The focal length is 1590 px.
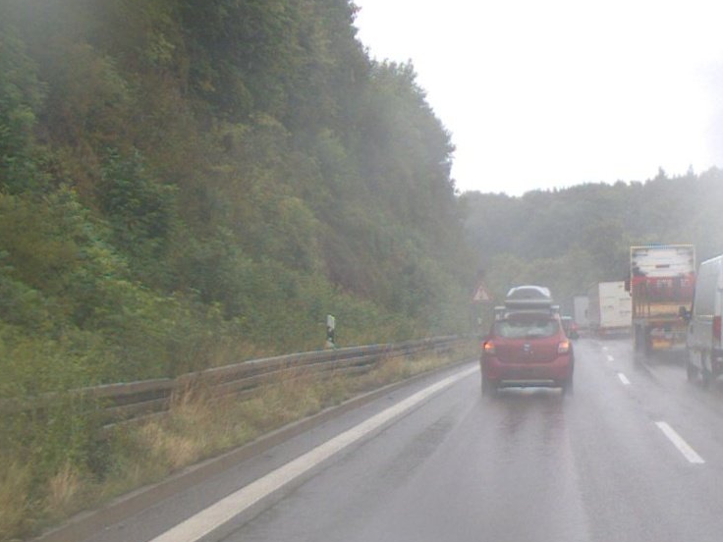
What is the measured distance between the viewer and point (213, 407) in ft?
58.7

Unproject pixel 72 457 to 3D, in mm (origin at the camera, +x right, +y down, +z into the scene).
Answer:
(-2149, 1337, 12221)

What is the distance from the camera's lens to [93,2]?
40.4m

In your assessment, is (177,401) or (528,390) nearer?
(177,401)

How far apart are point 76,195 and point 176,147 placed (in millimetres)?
14567

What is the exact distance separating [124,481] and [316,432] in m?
7.88

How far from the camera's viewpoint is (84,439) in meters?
12.9

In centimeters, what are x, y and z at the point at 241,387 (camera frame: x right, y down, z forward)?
(-137, 128, 1864)

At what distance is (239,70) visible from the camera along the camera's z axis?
56.3 metres

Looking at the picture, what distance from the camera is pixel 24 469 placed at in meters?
10.6

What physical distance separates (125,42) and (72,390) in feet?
93.6

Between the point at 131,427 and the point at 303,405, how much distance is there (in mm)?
8264

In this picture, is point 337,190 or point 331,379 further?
point 337,190

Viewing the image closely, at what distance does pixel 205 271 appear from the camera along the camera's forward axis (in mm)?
33833

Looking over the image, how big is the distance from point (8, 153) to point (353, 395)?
6.52m

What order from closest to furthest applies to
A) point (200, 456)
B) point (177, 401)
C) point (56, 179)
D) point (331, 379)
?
point (200, 456) → point (177, 401) → point (331, 379) → point (56, 179)

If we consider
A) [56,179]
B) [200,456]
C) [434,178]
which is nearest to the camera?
[200,456]

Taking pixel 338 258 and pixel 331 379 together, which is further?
pixel 338 258

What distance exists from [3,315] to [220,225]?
21.3m

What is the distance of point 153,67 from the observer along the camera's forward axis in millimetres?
43254

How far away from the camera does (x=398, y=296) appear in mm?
79332

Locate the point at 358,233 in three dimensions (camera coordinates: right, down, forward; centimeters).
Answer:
(-12, -171, 7545)

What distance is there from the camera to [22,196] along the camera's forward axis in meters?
25.2
